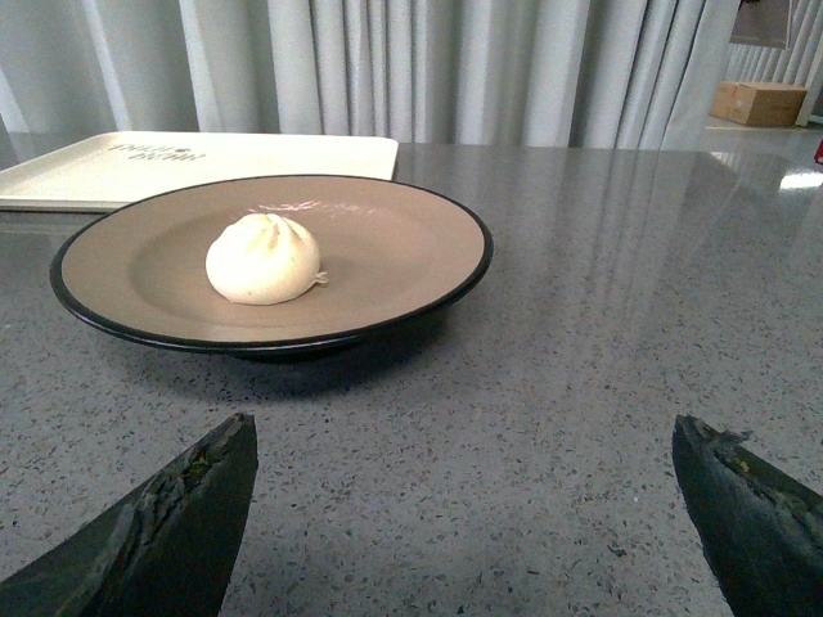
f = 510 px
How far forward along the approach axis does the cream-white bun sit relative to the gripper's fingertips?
About 6.1 inches along the axis.
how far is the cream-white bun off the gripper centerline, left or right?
Approximately 3.1 inches to the left.
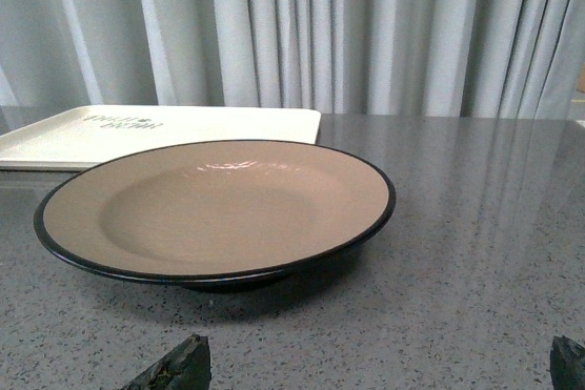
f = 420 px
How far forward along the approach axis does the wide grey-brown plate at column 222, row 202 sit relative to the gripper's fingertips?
About 9.1 inches along the axis.
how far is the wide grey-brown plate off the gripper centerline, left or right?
Approximately 3.9 inches to the left.
